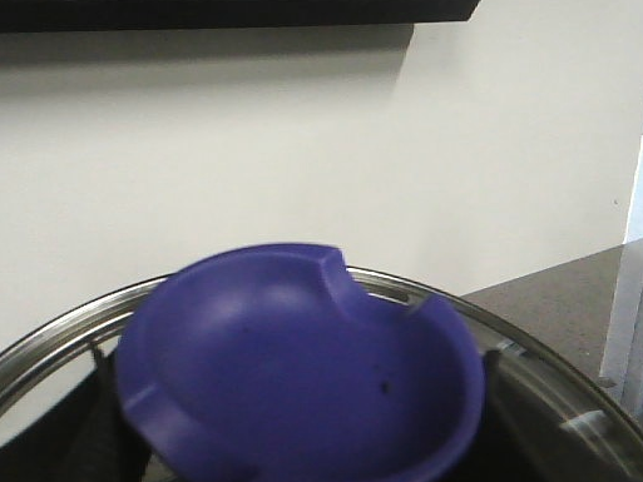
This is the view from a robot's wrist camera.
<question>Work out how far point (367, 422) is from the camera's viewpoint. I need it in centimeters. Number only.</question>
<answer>10</answer>
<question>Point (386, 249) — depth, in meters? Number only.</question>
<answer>0.62</answer>
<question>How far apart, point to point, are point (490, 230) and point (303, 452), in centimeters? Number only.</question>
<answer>62</answer>
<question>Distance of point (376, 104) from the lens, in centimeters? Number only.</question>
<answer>56</answer>
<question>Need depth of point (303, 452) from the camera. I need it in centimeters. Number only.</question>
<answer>10</answer>
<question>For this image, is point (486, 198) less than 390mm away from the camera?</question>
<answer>no</answer>
